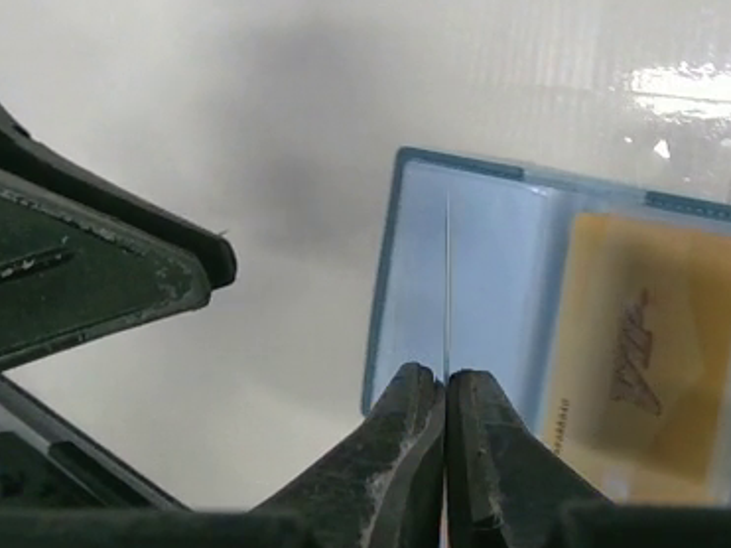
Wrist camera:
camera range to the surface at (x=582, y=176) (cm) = 23.0
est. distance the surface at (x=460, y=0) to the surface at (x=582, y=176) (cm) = 7.8
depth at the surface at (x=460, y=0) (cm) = 26.1
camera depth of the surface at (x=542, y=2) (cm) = 23.8
